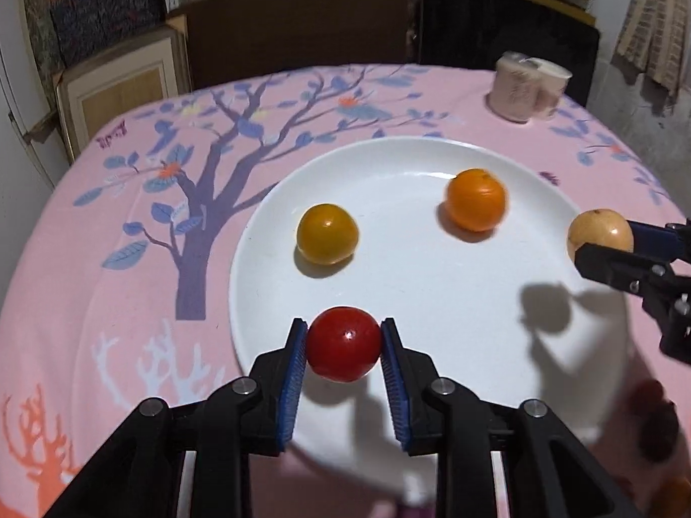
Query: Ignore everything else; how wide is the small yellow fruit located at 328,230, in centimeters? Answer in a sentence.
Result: Edge to edge, the small yellow fruit located at 328,230 spans 3.6 cm.
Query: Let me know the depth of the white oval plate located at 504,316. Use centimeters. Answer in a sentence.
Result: Measured from the camera, the white oval plate located at 504,316 is 17.5 cm away.
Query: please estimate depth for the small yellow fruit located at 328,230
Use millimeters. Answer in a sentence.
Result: The range from the camera to the small yellow fruit located at 328,230 is 177 mm.
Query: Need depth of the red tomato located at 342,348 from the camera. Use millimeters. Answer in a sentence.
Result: In this image, the depth of the red tomato located at 342,348 is roughly 107 mm.
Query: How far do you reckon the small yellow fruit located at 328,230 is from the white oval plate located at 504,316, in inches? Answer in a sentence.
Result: The estimated distance from the white oval plate located at 504,316 to the small yellow fruit located at 328,230 is 4.9 in.
